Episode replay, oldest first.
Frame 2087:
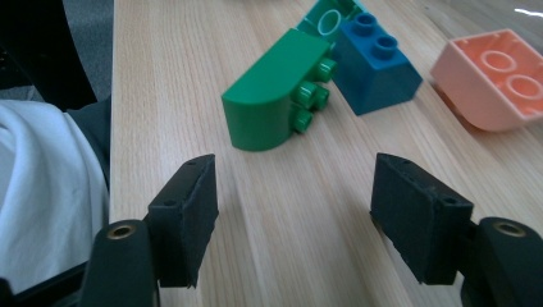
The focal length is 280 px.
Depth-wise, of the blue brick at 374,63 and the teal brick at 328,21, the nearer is the blue brick.
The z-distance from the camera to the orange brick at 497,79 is one hundred eighteen millimetres.
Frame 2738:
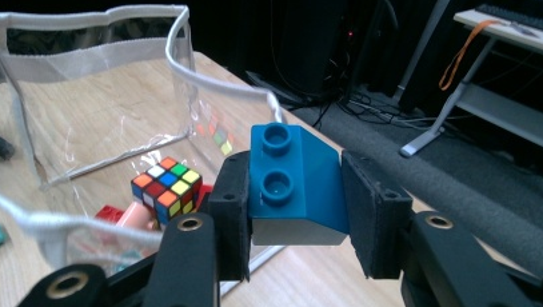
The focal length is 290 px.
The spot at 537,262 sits one thousand two hundred thirty-four millimetres from the camera.
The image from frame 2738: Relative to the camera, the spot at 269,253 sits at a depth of three hundred thirty-two millimetres.
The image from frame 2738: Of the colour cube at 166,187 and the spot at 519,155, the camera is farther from the spot at 519,155.
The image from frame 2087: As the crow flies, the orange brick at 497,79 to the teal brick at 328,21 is eighty millimetres.
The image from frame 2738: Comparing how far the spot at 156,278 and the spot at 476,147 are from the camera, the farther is the spot at 476,147.
